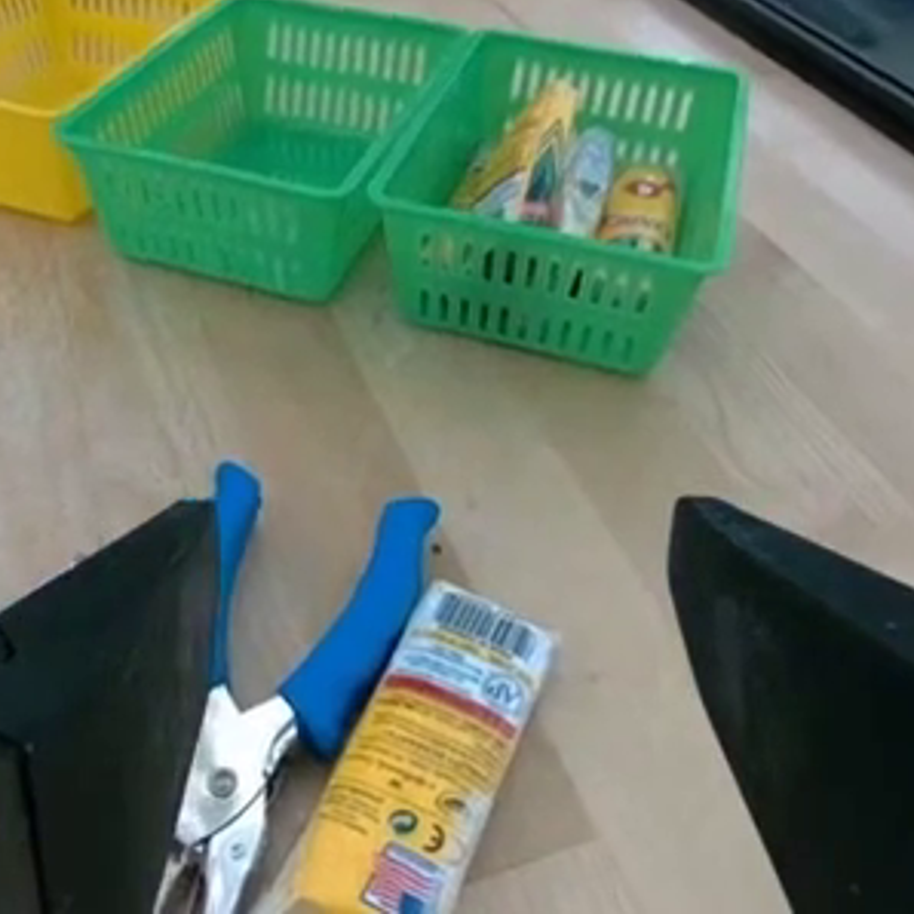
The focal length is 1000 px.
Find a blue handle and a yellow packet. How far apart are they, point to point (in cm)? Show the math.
Blue handle: at (326, 688), depth ≈ 22.7 cm
Yellow packet: at (421, 765), depth ≈ 21.0 cm
Offset across the image ≈ 2.3 cm
Depth offset = 22.7 - 21.0 = 1.7 cm
Distance = √(offset across the image² + depth offset²) = √(2.3² + 1.7²) = 2.9 cm
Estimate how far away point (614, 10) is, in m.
0.605
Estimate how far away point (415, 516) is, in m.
0.268
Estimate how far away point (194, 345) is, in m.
0.350
